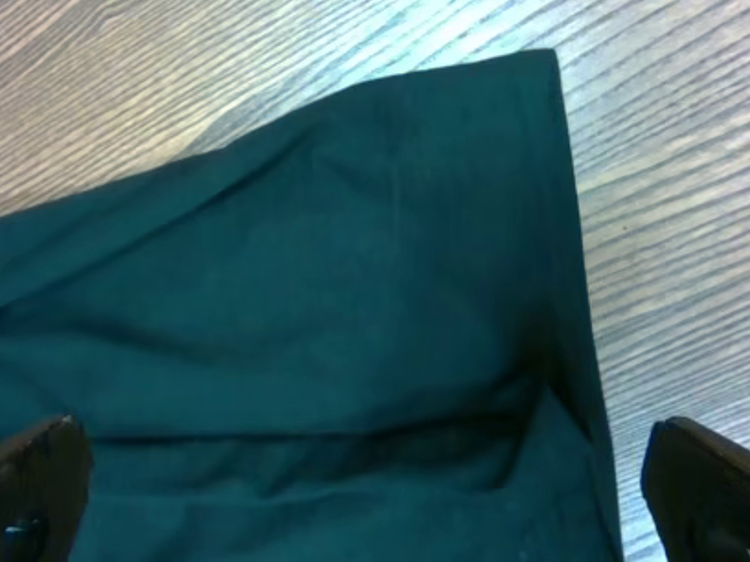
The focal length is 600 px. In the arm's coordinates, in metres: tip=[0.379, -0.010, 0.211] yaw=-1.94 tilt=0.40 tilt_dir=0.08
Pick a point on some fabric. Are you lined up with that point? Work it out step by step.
Fabric: pixel (291, 307)
Spot straight below the gripper: (444, 269)
Gap right in the image: about -0.082 m
Gap up in the image: about -0.023 m
Image right, in the arm's axes = (cos(yaw), sin(yaw)) = (cos(-1.94), sin(-1.94)) = (-0.361, -0.933)
Image up, in the arm's axes = (-sin(yaw), cos(yaw)) = (0.933, -0.361)
Move = gap right * image right + gap up * image up = -0.082 * (-0.361, -0.933) + (-0.023) * (0.933, -0.361) = (0.008, 0.085) m
Goal = tip + move = (0.379, -0.010) + (0.008, 0.085) = (0.387, 0.075) m
Distance to move = sqrt(0.008^2 + 0.085^2) = 0.085 m
Lined up (within 0.02 m)? 0.085 >= 0.02, so no
